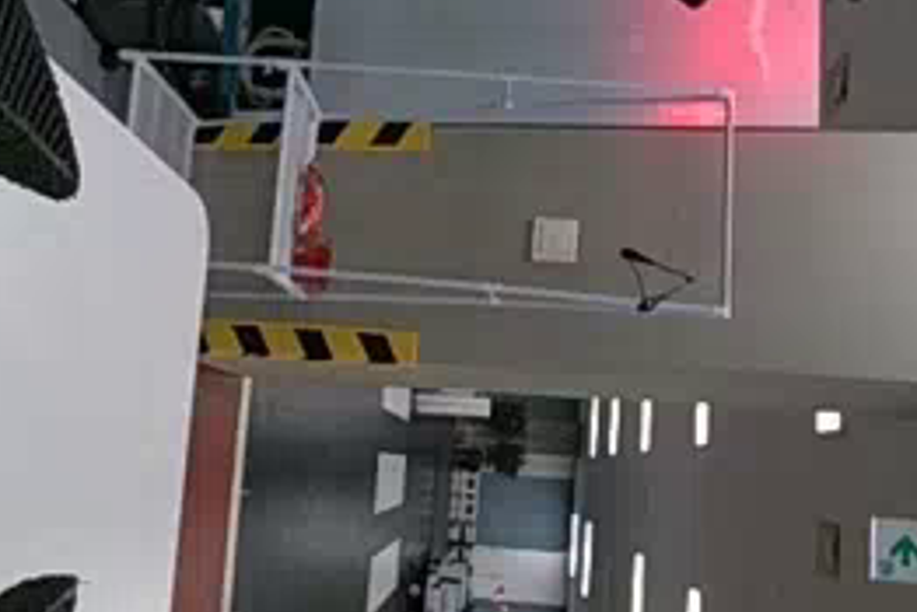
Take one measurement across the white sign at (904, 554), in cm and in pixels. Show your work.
True size ≈ 21.5 cm
Opposite edges: (903, 583), (907, 524)
Size in the image = √((907 − 903)² + (583 − 524)²) = 59 px
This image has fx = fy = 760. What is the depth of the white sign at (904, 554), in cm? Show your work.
Distance from the camera = focal length × true size / size in the image = 760 × 21.5 / 59 = 276.9 cm
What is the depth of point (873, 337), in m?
1.96
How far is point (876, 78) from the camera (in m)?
3.53
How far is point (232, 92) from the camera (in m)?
2.37
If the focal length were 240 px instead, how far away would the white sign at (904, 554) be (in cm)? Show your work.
Distance from the camera = focal length × true size / size in the image = 240 × 21.5 / 59 = 87.5 cm
